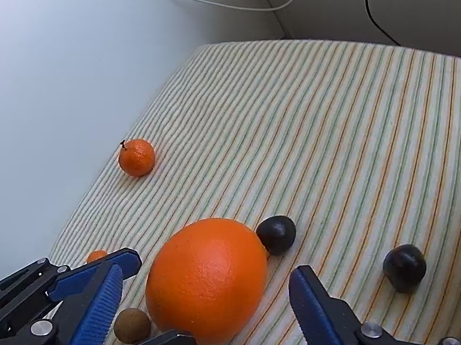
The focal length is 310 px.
<question>Imagine walking toward the camera from a point far beyond both objects along its line of sight. Which would you reach first, the tiny orange fruit at <135, 158> or the dark round fruit at <403, 262>?</question>
<answer>the tiny orange fruit</answer>
<question>Supposing the image were spun a quarter turn four times, would the tiny orange fruit at <135, 158> lie to the left or right of the big orange at <206, 278>?</question>
<answer>left</answer>
<question>In a y-up frame laid over the photo, is the y component of the offset vector from the dark round fruit at <403, 262> toward the tiny orange fruit at <135, 158> positive or negative?</question>
<answer>positive</answer>
<question>Which wording, farther from or closer to, turns 'the big orange at <206, 278> is ___ the lens than the tiny orange fruit at <135, 158>' into a correct statement?</question>
<answer>closer to</answer>
<question>Suppose a toss meant for the big orange at <206, 278> hit the dark round fruit at <403, 262> instead. Did it go wide to the right or left of the target, as seen by the camera?</question>
<answer>right</answer>
<question>A gripper sweeps horizontally across the image from the left edge to the right edge. Which does it pass first, the dark round fruit at <403, 262> or the tiny orange fruit at <135, 158>?</question>
<answer>the tiny orange fruit</answer>
